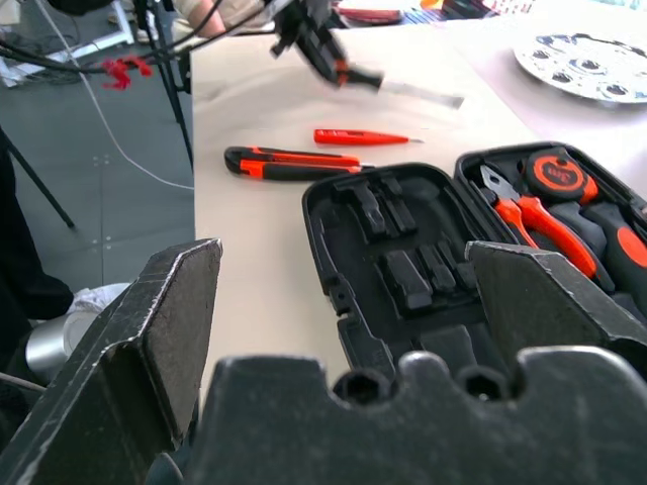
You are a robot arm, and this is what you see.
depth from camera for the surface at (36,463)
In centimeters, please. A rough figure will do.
around 5 centimeters
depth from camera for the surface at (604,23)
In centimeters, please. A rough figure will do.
around 66 centimeters
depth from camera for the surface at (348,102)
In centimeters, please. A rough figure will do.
around 50 centimeters
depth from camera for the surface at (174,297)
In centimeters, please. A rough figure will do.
around 7 centimeters
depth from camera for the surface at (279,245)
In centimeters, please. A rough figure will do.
around 36 centimeters
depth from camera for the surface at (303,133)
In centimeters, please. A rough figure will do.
around 46 centimeters
